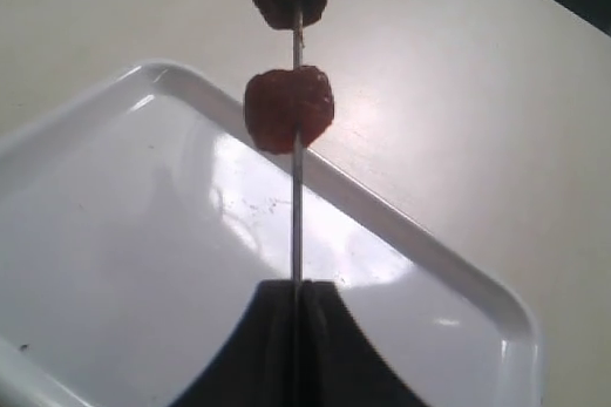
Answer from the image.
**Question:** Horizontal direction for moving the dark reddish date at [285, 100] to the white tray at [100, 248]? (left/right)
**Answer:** left

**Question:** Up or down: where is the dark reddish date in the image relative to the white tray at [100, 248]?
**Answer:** up

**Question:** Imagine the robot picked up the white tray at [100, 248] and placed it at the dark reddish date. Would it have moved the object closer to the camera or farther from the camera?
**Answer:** closer

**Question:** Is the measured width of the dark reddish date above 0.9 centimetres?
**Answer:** yes

